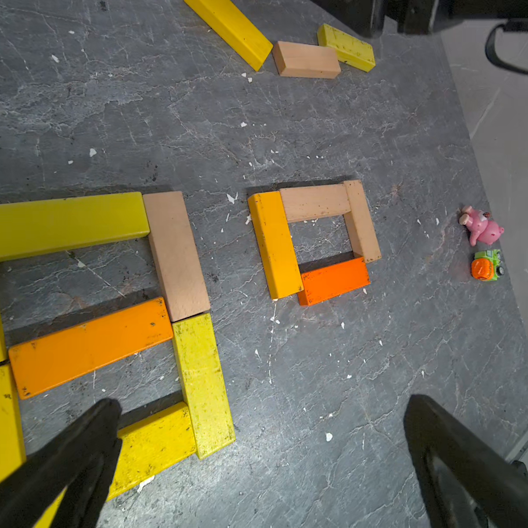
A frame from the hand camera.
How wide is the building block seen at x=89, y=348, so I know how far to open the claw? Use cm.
2.8
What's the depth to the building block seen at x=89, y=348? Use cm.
18.2
